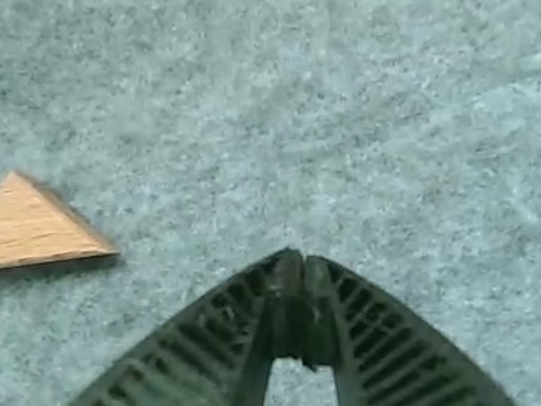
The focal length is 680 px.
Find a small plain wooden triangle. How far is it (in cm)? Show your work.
Position in the image: (17, 227)
Opposite edges: (15, 171), (27, 265)
Span in pixels = √((27 − 15)² + (265 − 171)²) = 95 px
Physical span ≈ 2.5 cm
Depth = focal length × physical span ÷ span in pixels = 680 × 2.5 ÷ 95 = 17.9 cm
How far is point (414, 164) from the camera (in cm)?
17.5
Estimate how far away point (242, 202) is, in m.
0.179
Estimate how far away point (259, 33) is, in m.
0.186
